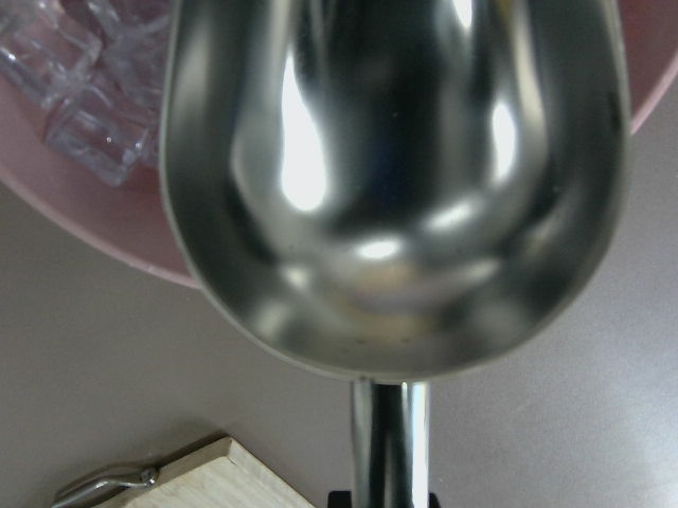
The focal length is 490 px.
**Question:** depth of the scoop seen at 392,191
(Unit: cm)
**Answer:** Approximately 11.1 cm.

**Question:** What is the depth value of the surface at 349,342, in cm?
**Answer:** Roughly 10.8 cm.

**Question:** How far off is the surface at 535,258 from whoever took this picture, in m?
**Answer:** 0.116 m from the camera.

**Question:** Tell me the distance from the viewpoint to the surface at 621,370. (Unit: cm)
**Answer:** I'd estimate 31.2 cm.

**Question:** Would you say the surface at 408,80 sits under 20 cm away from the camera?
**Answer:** yes

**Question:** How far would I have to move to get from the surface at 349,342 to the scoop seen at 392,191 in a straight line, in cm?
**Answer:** My estimate is 3.5 cm.

